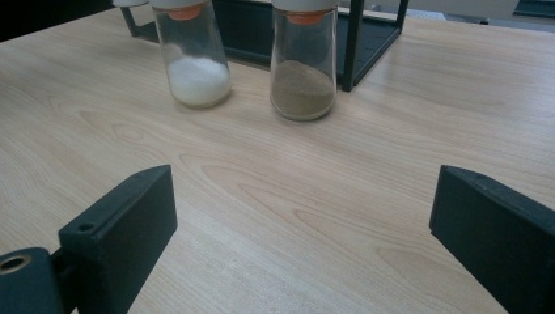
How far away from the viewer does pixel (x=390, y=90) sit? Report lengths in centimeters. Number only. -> 30.7
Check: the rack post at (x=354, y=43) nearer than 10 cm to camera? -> No.
